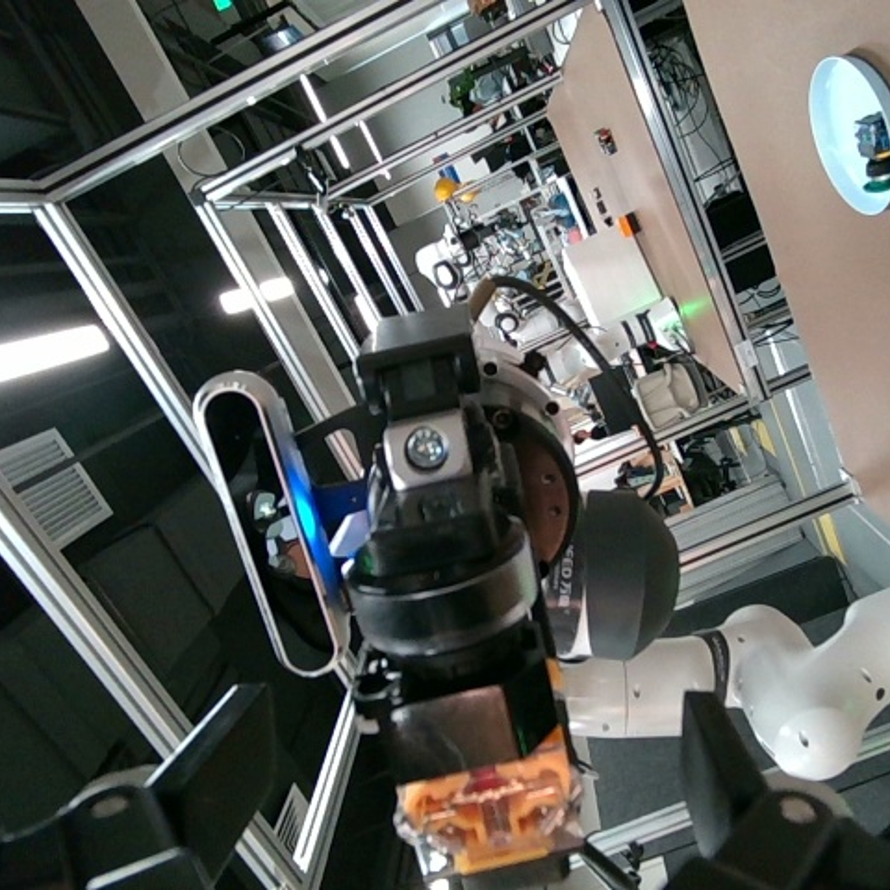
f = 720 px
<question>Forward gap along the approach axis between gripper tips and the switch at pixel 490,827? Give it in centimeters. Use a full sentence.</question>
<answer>In the gripper's forward direction, the gap from the tips to the switch at pixel 490,827 measures 6.2 centimeters.</answer>
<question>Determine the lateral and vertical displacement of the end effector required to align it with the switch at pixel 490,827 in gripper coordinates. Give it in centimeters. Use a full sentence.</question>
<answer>In the gripper frame, pointing the fingers straight at the switch at pixel 490,827 calls for a shift of 0.2 centimeters to the left and 7.2 centimeters down.</answer>
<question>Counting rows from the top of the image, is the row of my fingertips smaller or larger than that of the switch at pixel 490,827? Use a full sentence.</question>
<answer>The row number is smaller for the fingertips.</answer>
